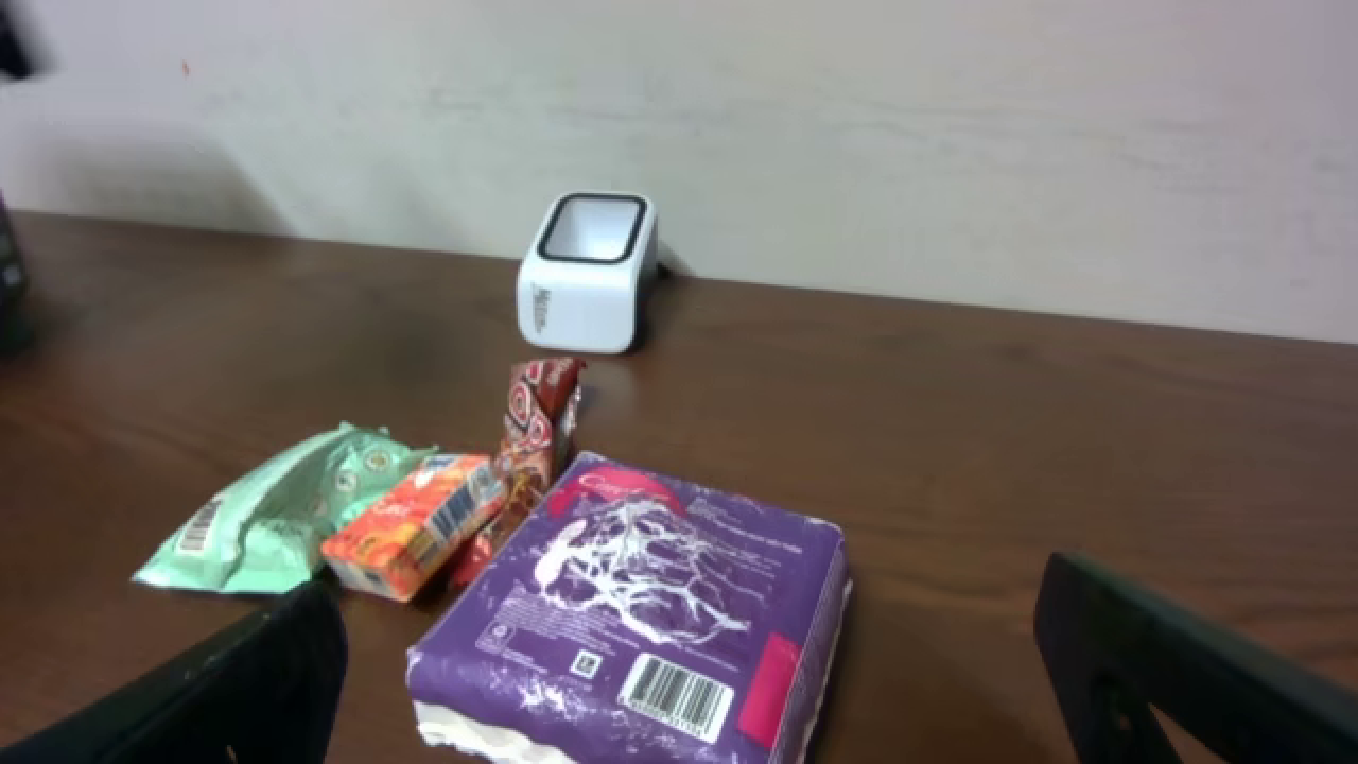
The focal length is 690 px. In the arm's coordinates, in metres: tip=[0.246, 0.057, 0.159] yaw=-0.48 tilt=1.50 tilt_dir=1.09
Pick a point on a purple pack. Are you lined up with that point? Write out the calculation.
Purple pack: pixel (639, 605)
Going straight down, the gripper lands: below the image
Offset right in the image ≈ -0.011 m
Offset up in the image ≈ 0.098 m
Image right, in the arm's axes = (cos(yaw), sin(yaw)) = (cos(-0.48), sin(-0.48)) = (0.887, -0.462)
Image up, in the arm's axes = (-sin(yaw), cos(yaw)) = (0.462, 0.887)
Move = offset right × image right + offset up × image up = -0.011 × (0.887, -0.462) + 0.098 × (0.462, 0.887) = (0.036, 0.092) m
Goal = tip + move = (0.246, 0.057) + (0.036, 0.092) = (0.282, 0.149) m
Distance to move = √(0.036² + 0.092²) = 0.099 m
Lined up (within 0.02 m)? 0.099 ≥ 0.02, so no
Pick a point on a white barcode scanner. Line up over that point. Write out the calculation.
White barcode scanner: pixel (588, 270)
Going straight down, the gripper lands: below the image
Offset right in the image ≈ -0.059 m
Offset up in the image ≈ 0.377 m
Image right, in the arm's axes = (cos(yaw), sin(yaw)) = (cos(-0.48), sin(-0.48)) = (0.887, -0.462)
Image up, in the arm's axes = (-sin(yaw), cos(yaw)) = (0.462, 0.887)
Move = offset right × image right + offset up × image up = -0.059 × (0.887, -0.462) + 0.377 × (0.462, 0.887) = (0.122, 0.362) m
Goal = tip + move = (0.246, 0.057) + (0.122, 0.362) = (0.368, 0.419) m
Distance to move = √(0.122² + 0.362²) = 0.382 m
Lined up to begin with (within 0.02 m)? 0.382 ≥ 0.02, so no
